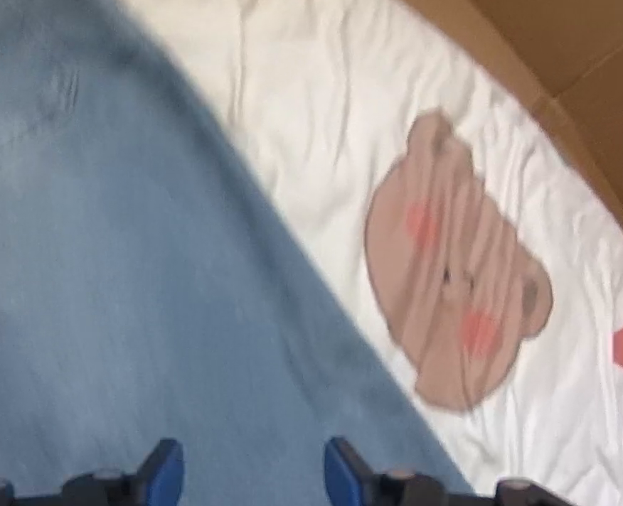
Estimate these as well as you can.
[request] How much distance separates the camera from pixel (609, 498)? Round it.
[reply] About 16 inches.
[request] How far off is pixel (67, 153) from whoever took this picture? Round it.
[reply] About 12 inches.
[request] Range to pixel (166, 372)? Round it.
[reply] About 11 inches.
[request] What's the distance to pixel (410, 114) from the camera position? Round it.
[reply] About 16 inches.
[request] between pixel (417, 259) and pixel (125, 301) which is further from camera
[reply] Pixel (417, 259).
